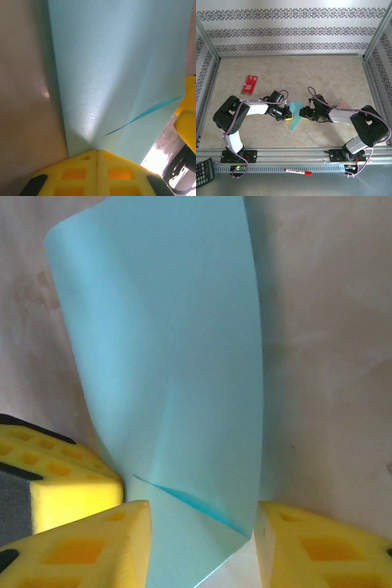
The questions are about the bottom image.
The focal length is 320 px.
hand move to the paper at 169,343 ... Left 0.011 m, then up 0.042 m, then forward 0.034 m
